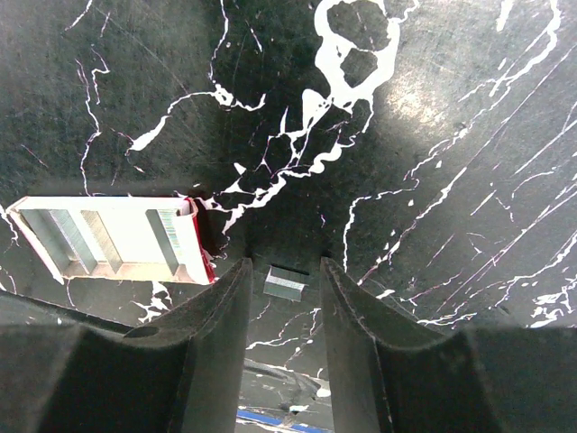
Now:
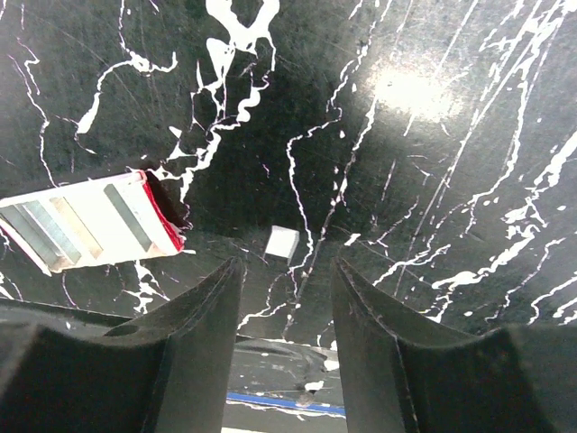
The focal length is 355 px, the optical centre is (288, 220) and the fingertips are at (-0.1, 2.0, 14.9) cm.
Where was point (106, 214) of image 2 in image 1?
[139, 231]
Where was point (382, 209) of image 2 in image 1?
[424, 274]
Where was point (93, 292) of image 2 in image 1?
[98, 298]
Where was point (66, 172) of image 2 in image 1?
[104, 184]
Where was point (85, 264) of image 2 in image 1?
[101, 275]
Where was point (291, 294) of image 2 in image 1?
[307, 331]
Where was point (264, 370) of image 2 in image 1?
[253, 388]
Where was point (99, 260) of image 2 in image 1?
[118, 274]
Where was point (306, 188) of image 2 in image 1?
[356, 243]
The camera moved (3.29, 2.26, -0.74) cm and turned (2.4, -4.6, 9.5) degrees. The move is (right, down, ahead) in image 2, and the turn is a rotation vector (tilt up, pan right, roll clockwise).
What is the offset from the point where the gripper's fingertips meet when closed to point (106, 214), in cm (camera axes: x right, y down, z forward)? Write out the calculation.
Same point in image 1: (139, 231)
Lens distortion: small
Without the rotation = (139, 231) rotated by (-2.4, 4.6, -9.5) degrees = (176, 267)
Disparity in x = 176 - 106 = 70 px
Pixels from centre = 176 - 288 = -112 px
Depth = (focal length * move right - pixels from centre * move ahead) / disparity = (355 * 3.29 - (-112) * (-0.74)) / 70 = (1167.95 - 82.88) / 70 = 1085.07 / 70 = 15.5 cm
Right of the camera = (x - centre x) * depth / focal length = (106 - 288) * 15.5 / 355 = -7.9 cm
Down from the camera = (y - centre y) * depth / focal length = (214 - 220) * 15.5 / 355 = -0.3 cm
Offset = (right, down, depth) - fingertips = (-7.9, -0.3, 15.5) - (-0.1, 2.0, 14.9) = (-7.8, -2.3, 0.6) cm
If I closed now, would that point be between the fingertips? no
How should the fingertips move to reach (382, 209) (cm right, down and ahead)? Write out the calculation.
Same point in image 1: (424, 274)
Lens distortion: small
Without the rotation = (424, 274) rotated by (-2.4, 4.6, -9.5) degrees = (467, 265)
Disparity in x = 467 - 382 = 85 px
Pixels from centre = 467 - 288 = 179 px
Depth = (focal length * move right - pixels from centre * move ahead) / disparity = (355 * 3.29 - 179 * (-0.74)) / 85 = (1167.95 - (-132.46)) / 85 = 1300.41 / 85 = 15.3 cm
Right of the camera = (x - centre x) * depth / focal length = (382 - 288) * 15.3 / 355 = 4.1 cm
Down from the camera = (y - centre y) * depth / focal length = (209 - 220) * 15.3 / 355 = -0.5 cm
Offset = (right, down, depth) - fingertips = (4.1, -0.5, 15.3) - (-0.1, 2.0, 14.9) = (4.2, -2.5, 0.4) cm
If I closed now, would that point be between the fingertips? no
